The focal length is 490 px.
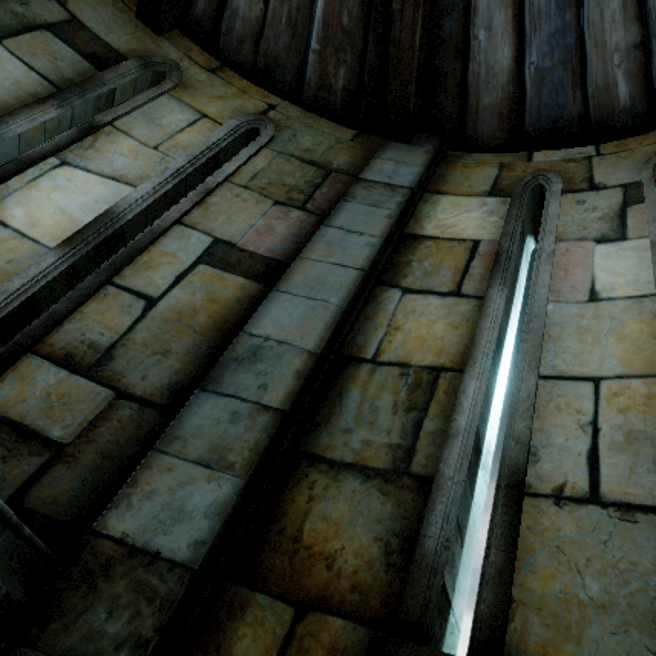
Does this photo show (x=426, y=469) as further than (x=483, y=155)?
No

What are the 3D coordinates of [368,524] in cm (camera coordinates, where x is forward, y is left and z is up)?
(199, -18, -80)

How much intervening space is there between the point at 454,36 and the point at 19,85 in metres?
3.20

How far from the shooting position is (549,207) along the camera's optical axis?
10.9 ft

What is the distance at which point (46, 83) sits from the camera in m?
3.83

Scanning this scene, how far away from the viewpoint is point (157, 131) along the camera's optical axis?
404cm

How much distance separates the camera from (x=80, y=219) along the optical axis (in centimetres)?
331

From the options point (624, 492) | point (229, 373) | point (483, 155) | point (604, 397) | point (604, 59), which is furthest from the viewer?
point (483, 155)

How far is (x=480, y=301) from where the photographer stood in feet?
9.38

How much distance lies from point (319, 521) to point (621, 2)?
395cm

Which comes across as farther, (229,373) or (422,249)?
(422,249)

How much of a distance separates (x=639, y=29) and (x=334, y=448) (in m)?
3.65

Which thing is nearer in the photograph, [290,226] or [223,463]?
[223,463]

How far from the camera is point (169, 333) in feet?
9.45

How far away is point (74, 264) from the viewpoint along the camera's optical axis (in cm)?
313

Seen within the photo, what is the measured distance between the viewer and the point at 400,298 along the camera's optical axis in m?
3.03

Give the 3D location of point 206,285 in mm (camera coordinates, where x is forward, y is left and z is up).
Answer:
(3156, 728, 260)

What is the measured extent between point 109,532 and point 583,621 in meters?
1.73

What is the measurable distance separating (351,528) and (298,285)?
1.48 meters

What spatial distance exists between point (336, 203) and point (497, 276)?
1513 mm

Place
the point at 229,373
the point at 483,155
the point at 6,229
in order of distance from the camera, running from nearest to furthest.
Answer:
the point at 229,373 < the point at 6,229 < the point at 483,155

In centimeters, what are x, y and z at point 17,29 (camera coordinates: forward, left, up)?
(391, 222, 217)

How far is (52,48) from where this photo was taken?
13.2ft
